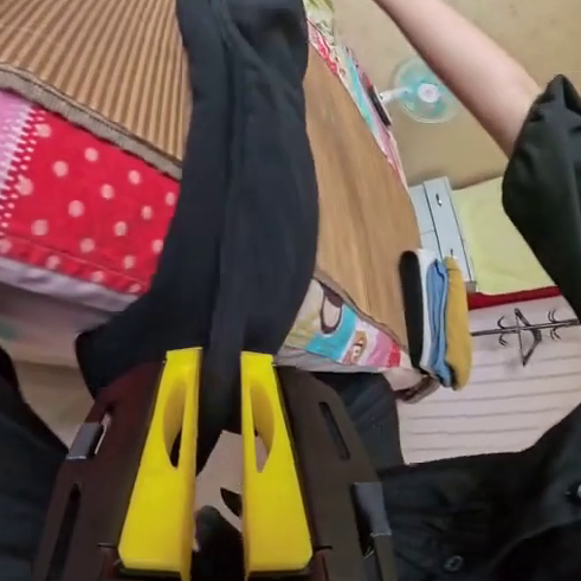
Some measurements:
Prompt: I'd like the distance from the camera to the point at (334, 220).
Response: 0.536 m

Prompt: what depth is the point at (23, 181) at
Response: 0.135 m

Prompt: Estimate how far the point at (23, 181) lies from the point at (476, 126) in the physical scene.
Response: 2.711 m

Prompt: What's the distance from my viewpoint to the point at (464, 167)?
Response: 2.515 m

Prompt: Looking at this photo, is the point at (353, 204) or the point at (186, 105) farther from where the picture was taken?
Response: the point at (353, 204)

